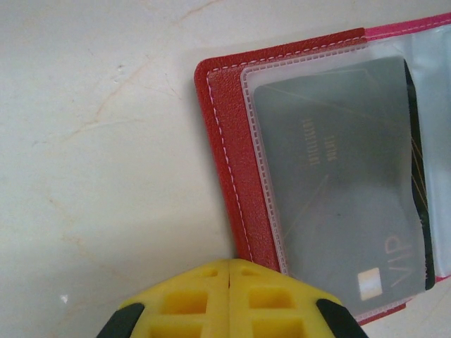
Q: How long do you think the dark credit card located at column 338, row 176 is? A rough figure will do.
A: It's about 9 centimetres long.
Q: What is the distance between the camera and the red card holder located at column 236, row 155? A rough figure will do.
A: I'd say 8 centimetres.
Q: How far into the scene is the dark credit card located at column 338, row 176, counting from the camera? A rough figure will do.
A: The depth is 9 centimetres.
